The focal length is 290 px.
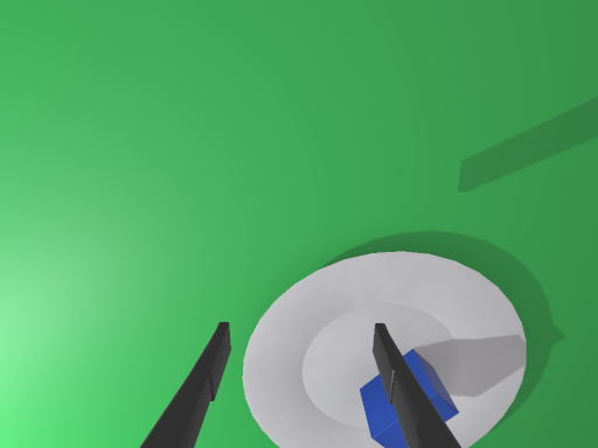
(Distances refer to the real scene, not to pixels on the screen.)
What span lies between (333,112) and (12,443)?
467 mm

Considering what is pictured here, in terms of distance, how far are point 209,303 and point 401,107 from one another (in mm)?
223

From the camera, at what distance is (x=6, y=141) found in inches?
8.35

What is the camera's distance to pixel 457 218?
0.766ft

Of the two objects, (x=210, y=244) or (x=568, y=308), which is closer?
(x=210, y=244)

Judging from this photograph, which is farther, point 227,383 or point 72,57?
point 227,383

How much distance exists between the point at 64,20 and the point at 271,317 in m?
0.256

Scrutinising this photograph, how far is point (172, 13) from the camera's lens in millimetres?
188

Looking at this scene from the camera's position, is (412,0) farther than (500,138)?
No

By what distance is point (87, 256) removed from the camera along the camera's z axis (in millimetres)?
241

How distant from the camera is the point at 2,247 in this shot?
0.238 meters

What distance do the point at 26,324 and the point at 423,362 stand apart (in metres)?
0.360

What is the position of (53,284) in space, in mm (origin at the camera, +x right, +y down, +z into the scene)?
(-212, 52, 249)

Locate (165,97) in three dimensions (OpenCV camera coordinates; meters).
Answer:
(-0.094, -0.089, 0.204)

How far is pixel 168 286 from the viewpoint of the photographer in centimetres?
25.0

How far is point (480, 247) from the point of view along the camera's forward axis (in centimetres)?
24.1

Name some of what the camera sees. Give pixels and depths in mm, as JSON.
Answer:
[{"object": "plate", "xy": [334, 341], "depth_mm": 265}, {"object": "block", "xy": [386, 413], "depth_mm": 242}]

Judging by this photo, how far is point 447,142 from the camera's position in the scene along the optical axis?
0.215 m
